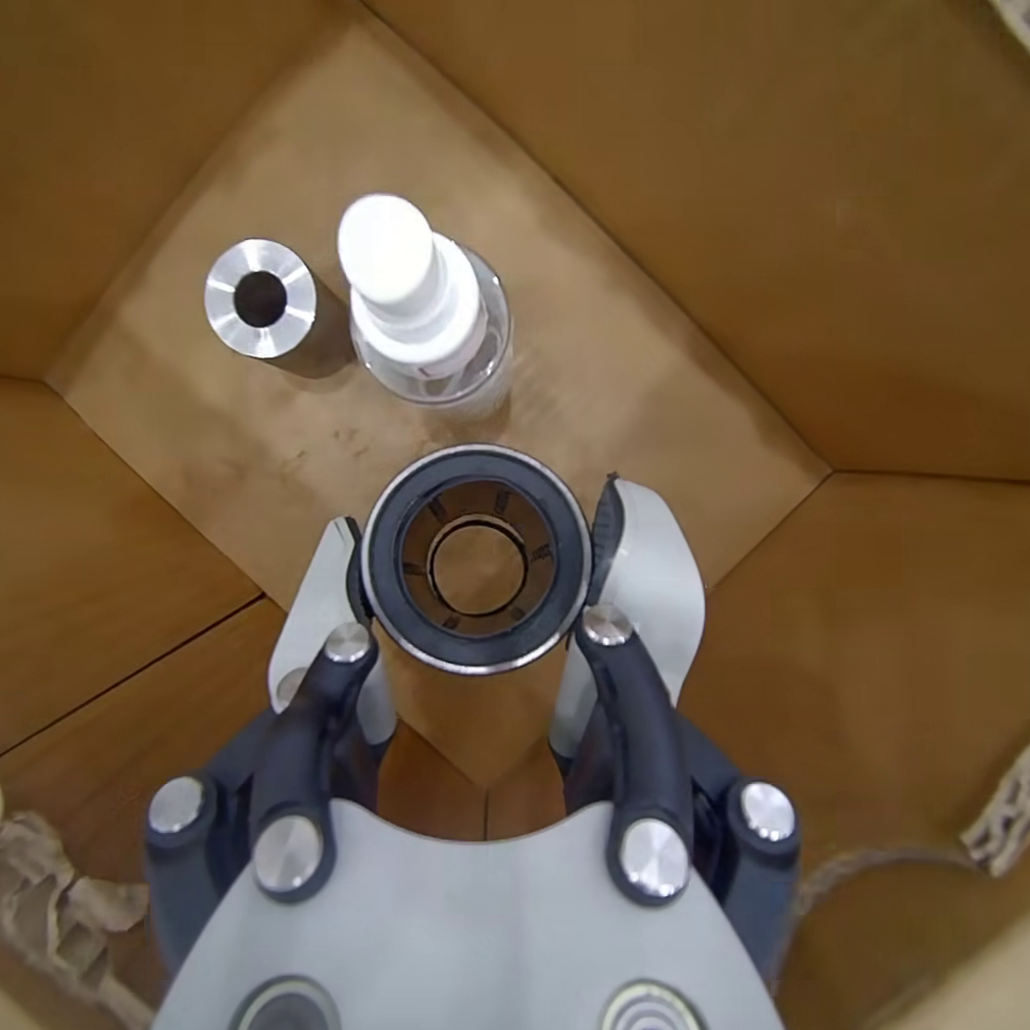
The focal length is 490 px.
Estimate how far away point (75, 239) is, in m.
0.179
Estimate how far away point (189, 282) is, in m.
0.207
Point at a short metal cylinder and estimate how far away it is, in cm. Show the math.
Pixel: (294, 307)
Edge pixels: (260, 239), (260, 359)
Apparent size = 359 - 239 = 120 px
Real size ≈ 3.9 cm
Depth = focal length * real size / apparent size = 490 * 3.9 / 120 = 15.9 cm
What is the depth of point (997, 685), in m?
0.091
